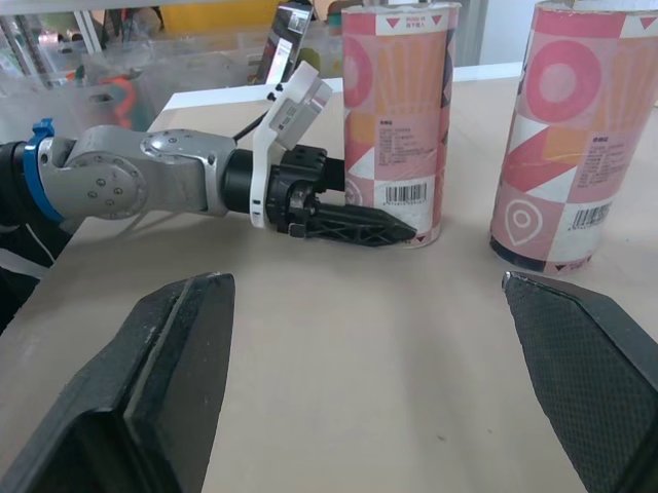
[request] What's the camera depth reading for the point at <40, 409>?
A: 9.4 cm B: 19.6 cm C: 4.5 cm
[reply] B: 19.6 cm
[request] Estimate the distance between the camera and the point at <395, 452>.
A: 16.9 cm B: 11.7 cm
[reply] A: 16.9 cm
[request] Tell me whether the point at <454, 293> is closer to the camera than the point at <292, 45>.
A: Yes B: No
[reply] A: Yes
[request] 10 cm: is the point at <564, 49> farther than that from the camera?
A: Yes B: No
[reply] A: Yes
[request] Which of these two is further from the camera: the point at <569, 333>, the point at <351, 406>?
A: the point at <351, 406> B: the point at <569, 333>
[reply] A: the point at <351, 406>
